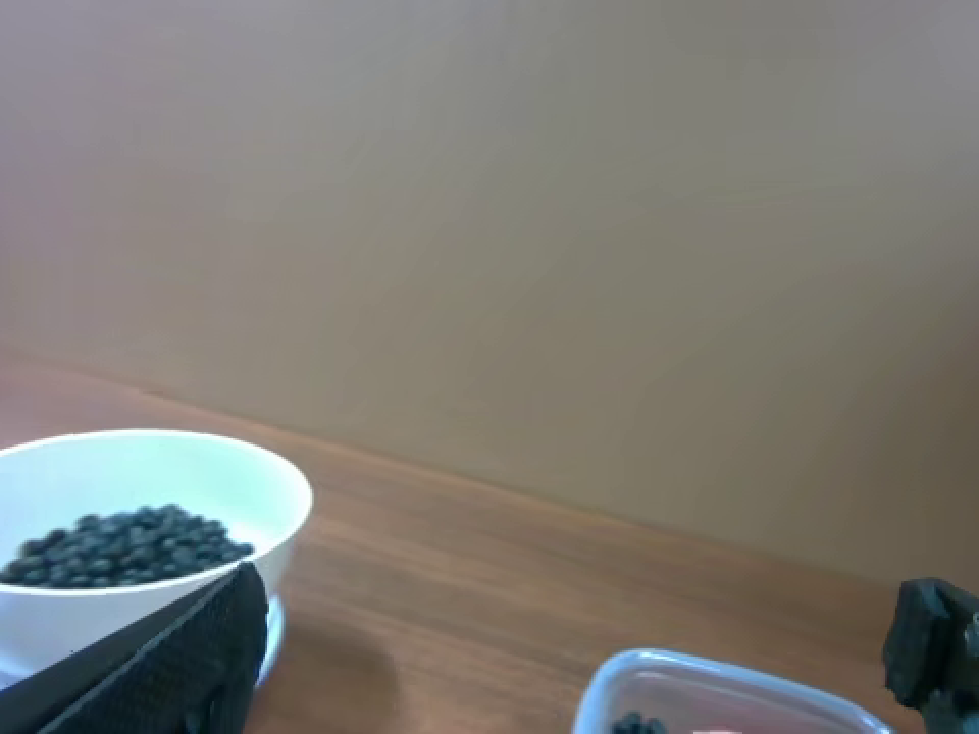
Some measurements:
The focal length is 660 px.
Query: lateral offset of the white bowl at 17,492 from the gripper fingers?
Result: 0.307 m left.
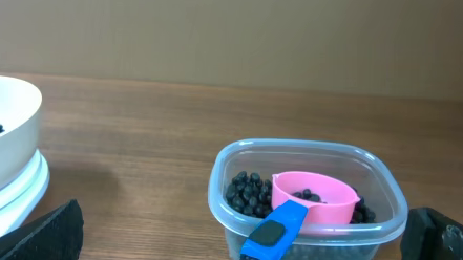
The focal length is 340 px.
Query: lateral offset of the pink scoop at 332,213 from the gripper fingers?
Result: 0.065 m right.
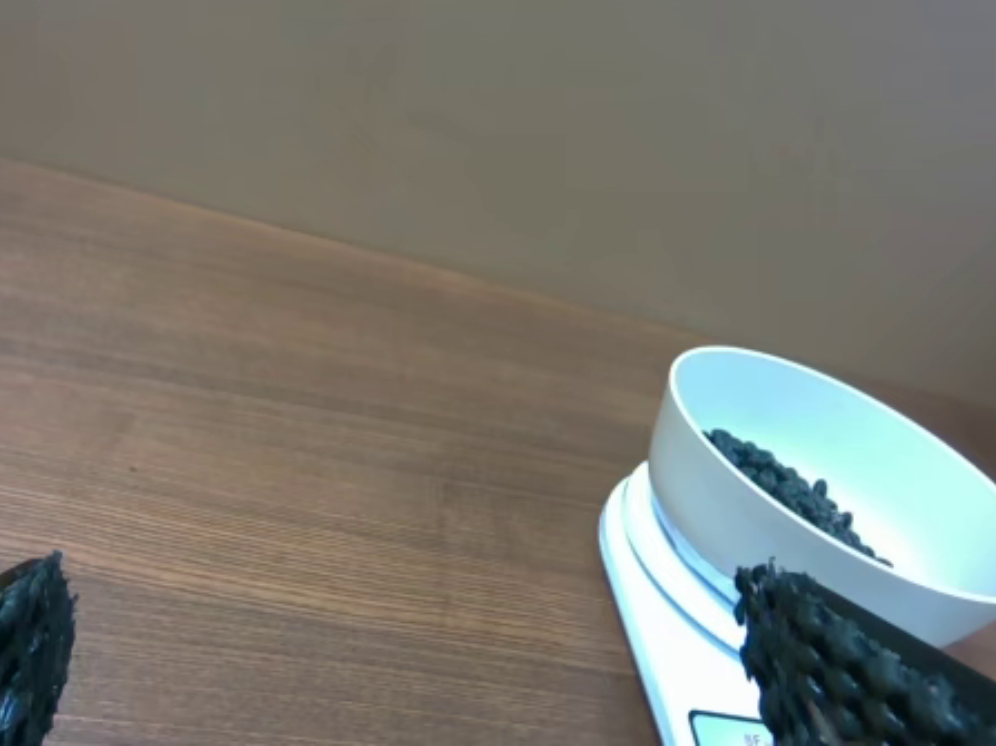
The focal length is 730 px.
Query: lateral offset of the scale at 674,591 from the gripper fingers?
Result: 0.110 m right.
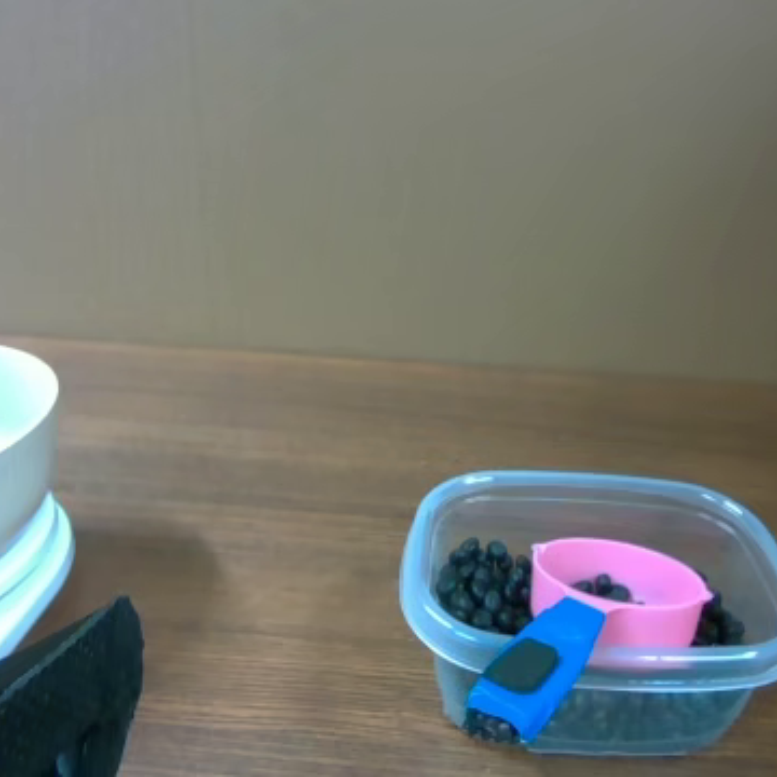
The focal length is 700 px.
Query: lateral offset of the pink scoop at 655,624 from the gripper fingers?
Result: 0.064 m right.
